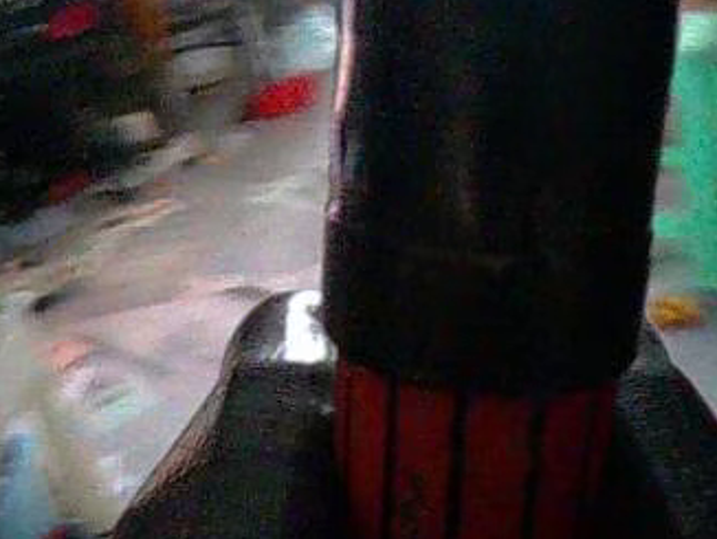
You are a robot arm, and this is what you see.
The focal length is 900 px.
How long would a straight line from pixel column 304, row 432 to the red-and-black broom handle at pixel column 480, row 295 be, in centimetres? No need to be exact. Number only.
2
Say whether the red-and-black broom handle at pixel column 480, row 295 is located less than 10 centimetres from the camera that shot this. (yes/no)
yes
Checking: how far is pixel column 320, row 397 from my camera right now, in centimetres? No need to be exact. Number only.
7
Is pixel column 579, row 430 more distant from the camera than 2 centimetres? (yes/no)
yes
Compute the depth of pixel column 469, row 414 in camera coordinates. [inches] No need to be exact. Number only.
2
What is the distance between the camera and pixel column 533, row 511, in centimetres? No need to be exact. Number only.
6
